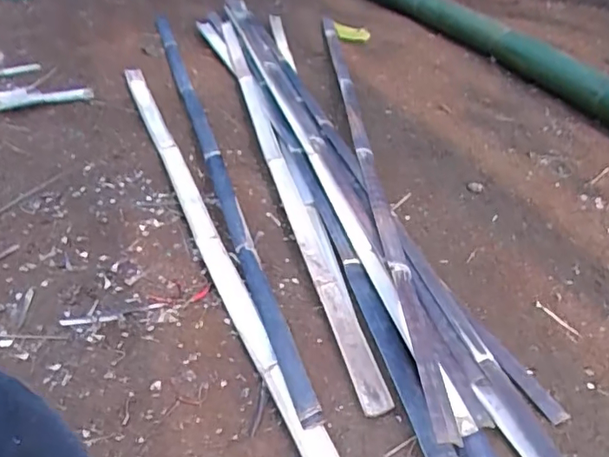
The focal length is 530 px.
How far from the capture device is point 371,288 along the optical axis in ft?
3.619

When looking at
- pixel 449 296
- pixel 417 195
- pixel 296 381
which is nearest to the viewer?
pixel 296 381

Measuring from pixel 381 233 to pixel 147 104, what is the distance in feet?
3.216

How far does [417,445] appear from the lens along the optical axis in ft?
2.803

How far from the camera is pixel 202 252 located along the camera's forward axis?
120.6 centimetres

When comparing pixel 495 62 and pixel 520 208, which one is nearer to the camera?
pixel 520 208

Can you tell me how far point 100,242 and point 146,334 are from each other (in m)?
0.328

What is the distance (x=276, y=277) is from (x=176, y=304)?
0.224m

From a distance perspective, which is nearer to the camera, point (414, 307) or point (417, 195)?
point (414, 307)

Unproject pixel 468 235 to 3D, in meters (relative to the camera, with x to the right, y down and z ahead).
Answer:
(0.396, 0.018, 1.269)

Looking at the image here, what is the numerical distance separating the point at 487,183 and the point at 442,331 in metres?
0.568

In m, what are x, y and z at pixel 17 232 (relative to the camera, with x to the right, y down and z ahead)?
(-0.663, 0.009, 1.218)

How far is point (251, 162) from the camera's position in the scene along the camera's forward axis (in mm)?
1514

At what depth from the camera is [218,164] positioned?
1.398 m

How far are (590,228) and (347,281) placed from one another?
0.656m

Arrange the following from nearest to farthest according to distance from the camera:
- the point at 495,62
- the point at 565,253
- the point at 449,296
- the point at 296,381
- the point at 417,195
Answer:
the point at 296,381, the point at 449,296, the point at 565,253, the point at 417,195, the point at 495,62

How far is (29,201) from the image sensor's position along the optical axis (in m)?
1.330

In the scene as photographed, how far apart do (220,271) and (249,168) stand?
45.2cm

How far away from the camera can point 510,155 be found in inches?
58.07

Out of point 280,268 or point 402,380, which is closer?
point 402,380

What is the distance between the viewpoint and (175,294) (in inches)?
43.74

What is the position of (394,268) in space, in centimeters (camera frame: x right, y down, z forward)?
(17.7, 7.8, 103.7)

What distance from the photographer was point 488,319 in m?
1.062
